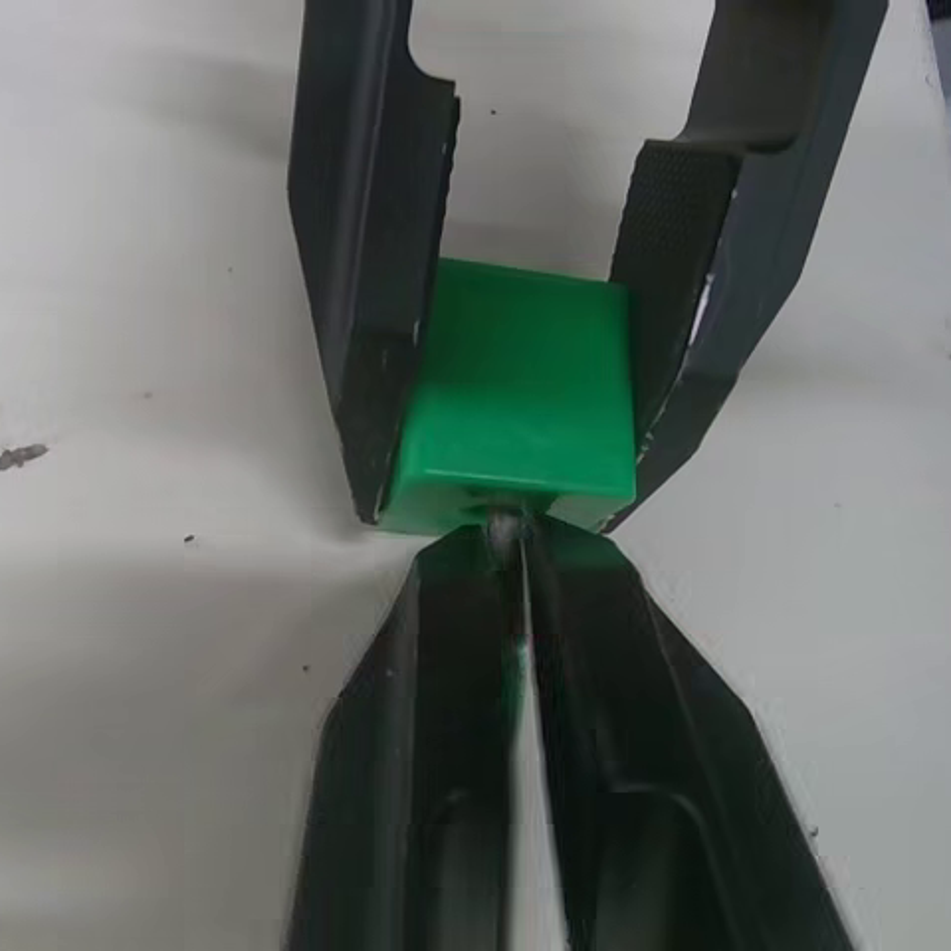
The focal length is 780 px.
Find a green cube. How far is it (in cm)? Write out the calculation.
Position in the image: (516, 405)
Edges: (508, 501), (543, 274)
Size in pixels = sqrt((543 - 508)^2 + (501 - 274)^2) = 230 px
True size ≈ 2.6 cm
Distance = focal length * true size / size in pixels = 780 * 2.6 / 230 = 8.8 cm
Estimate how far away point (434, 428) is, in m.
0.081
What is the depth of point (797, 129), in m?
0.072
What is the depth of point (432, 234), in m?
0.072
